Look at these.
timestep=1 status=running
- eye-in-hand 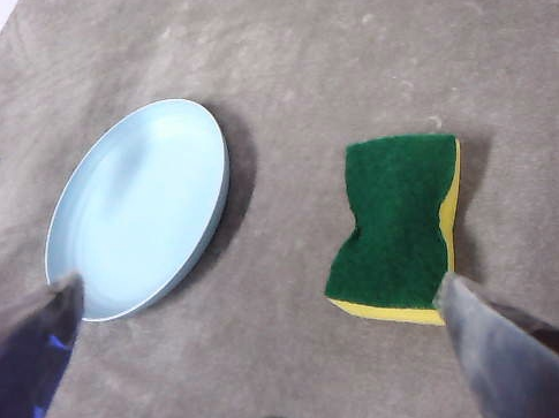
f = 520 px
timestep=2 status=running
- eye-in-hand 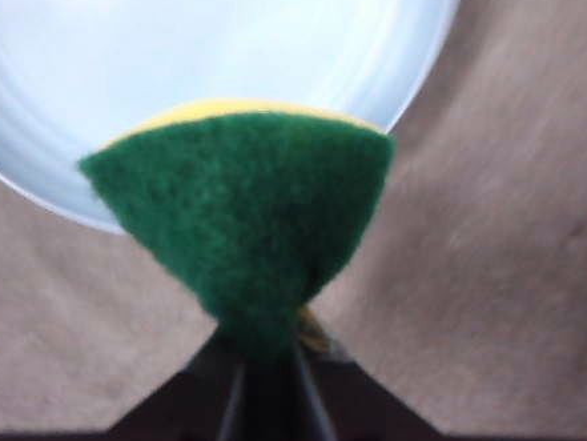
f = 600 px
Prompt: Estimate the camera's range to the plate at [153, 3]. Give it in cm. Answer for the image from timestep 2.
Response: 28.3cm

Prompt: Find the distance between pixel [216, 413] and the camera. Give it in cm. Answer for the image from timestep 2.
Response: 8.6cm

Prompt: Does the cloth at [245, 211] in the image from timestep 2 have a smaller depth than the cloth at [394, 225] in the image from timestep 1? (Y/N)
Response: Y

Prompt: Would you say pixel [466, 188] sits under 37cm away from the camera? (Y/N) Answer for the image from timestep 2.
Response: Y

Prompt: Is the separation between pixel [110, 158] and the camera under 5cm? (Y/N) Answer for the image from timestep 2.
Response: N

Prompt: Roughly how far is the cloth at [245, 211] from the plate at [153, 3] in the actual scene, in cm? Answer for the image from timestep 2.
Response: 21.5cm

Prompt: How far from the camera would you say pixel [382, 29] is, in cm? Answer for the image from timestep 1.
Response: 39.5cm

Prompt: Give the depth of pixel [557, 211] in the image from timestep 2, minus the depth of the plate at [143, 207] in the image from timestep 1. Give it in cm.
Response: -18.2cm

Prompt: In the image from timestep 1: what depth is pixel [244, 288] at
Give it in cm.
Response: 36.4cm

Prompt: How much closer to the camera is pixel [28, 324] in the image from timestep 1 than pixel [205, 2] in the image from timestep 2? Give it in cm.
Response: 19.8cm

